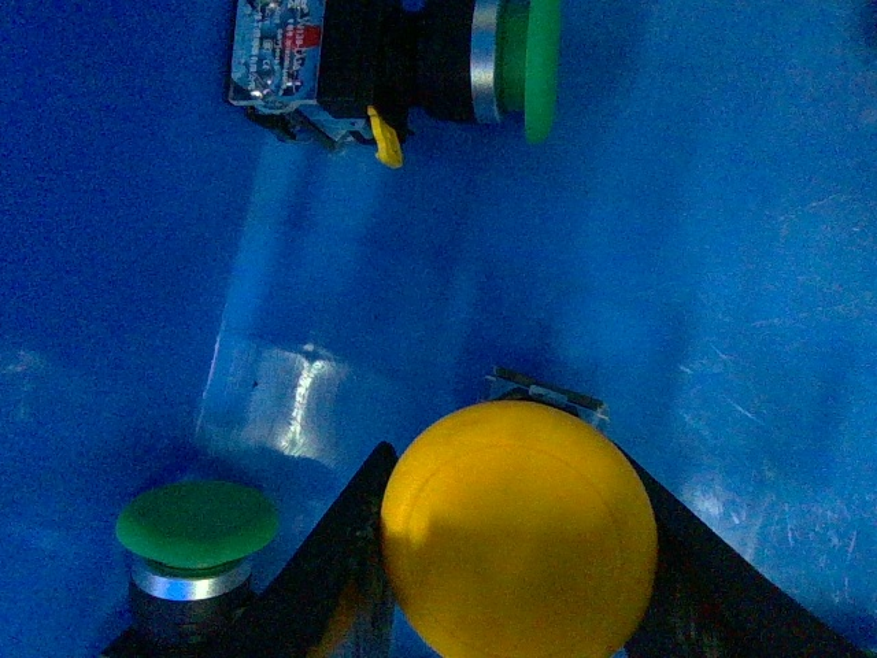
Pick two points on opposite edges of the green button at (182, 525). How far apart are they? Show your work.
Real size ≈ 3.7 cm
Endpoints: (117, 525), (277, 525)
Size in the image = 277 - 117 = 160 px
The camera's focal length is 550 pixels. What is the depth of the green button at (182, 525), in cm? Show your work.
Distance = focal length * real size / size in the image = 550 * 3.7 / 160 = 12.7 cm
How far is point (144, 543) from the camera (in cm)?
12.2
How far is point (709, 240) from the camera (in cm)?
14.1
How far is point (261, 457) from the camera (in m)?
0.15
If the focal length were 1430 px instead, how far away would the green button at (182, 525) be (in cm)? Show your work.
Distance = focal length * real size / size in the image = 1430 * 3.7 / 160 = 33.1 cm
